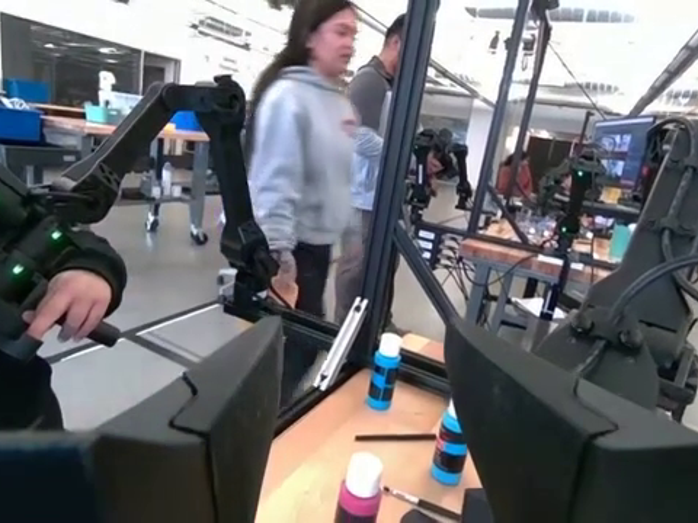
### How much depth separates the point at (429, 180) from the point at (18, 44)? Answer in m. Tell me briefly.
My estimate is 1.86 meters.

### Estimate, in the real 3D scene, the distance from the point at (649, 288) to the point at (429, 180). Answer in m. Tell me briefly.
About 1.79 meters.

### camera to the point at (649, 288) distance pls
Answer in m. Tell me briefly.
About 0.34 meters.

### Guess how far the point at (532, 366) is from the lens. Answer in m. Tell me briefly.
About 0.08 meters.

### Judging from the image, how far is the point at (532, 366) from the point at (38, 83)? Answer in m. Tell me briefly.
Just about 5.17 meters.

